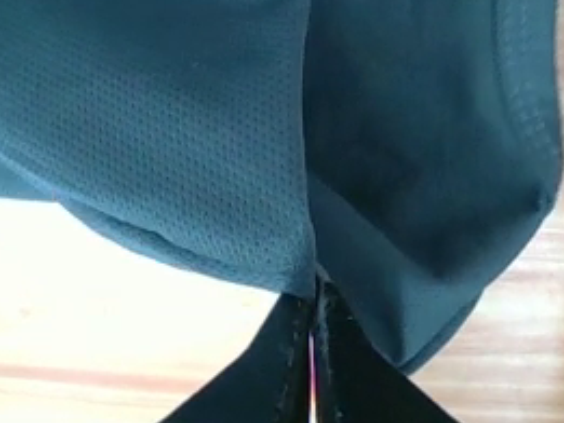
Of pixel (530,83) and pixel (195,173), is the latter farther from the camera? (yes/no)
No
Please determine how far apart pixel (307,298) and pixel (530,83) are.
3.0 in
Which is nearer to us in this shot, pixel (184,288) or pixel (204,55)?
Pixel (204,55)
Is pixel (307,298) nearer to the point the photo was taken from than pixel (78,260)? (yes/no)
Yes
